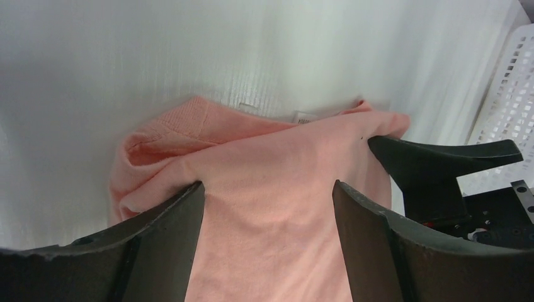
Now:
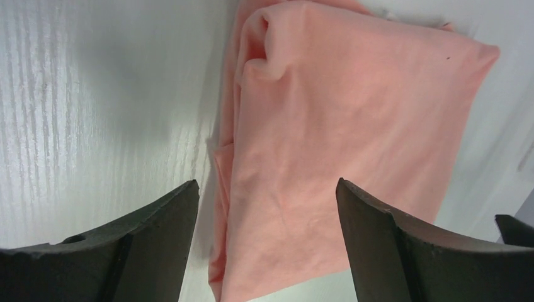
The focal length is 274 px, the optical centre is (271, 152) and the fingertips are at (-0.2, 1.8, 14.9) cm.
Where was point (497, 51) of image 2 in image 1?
[407, 118]
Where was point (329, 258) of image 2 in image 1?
out of view
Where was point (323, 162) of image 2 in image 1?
[256, 288]
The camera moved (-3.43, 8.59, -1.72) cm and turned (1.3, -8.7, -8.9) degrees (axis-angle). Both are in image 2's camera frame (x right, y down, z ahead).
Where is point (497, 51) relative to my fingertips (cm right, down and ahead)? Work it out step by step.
Same point in image 1: (407, 118)
Lens distortion: small
With the camera's turn undone = (407, 118) rotated by (-1.3, 8.7, 8.9) degrees = (467, 148)
Shift in y = 148 - 51 = 97 px
Pixels from centre = 148 - 152 = -4 px
Depth = (focal length * move down - pixels from centre * move ahead) / shift = (274 * 8.59 - (-4) * (-1.72)) / 97 = (2353.66 - 6.88) / 97 = 2346.78 / 97 = 24.2 cm
Right of the camera: about 20.2 cm
Down from the camera: about -9.0 cm
From the fingertips = (right, down, depth) - fingertips = (20.2, -9.0, 24.2) - (-0.2, 1.8, 14.9) = (20.4, -10.8, 9.3) cm
Would closing now pinch that exact spot? no
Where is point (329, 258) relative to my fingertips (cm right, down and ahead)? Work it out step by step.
Same point in image 1: out of view, so can't triangulate
Depth by eye: about 23.2 cm
Right of the camera = (x - centre x) * depth / focal length = (329 - 271) * 23.2 / 274 = 4.9 cm
Down from the camera = (y - centre y) * depth / focal length = (258 - 152) * 23.2 / 274 = 9.0 cm
From the fingertips = (right, down, depth) - fingertips = (4.9, 9.0, 23.2) - (-0.2, 1.8, 14.9) = (5.1, 7.2, 8.3) cm
Would closing now pinch that exact spot? no
